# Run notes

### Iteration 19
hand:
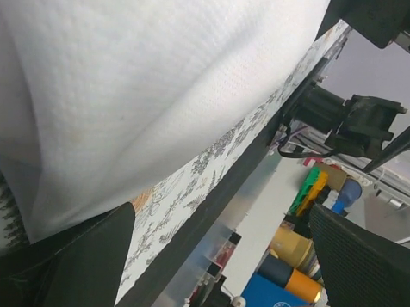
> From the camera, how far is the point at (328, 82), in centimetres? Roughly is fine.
The point at (328, 82) sits about 79 cm away.

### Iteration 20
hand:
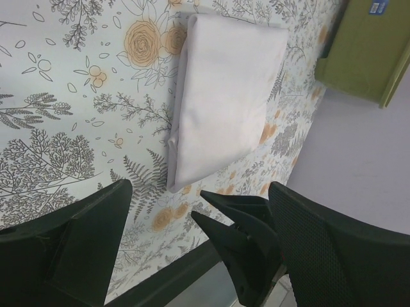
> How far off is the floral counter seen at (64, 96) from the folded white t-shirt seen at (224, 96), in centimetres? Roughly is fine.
Estimated: 19 cm.
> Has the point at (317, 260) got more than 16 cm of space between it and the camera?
No
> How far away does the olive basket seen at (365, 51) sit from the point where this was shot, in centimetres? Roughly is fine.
Approximately 53 cm.
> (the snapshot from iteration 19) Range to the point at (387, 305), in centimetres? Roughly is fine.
Maybe 7 cm.
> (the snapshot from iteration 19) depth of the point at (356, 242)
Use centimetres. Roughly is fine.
The point at (356, 242) sits about 9 cm away.
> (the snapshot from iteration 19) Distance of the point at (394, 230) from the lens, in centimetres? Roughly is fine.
Maybe 89 cm.
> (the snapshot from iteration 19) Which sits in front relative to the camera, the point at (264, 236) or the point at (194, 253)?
It looks like the point at (194, 253) is nearer.
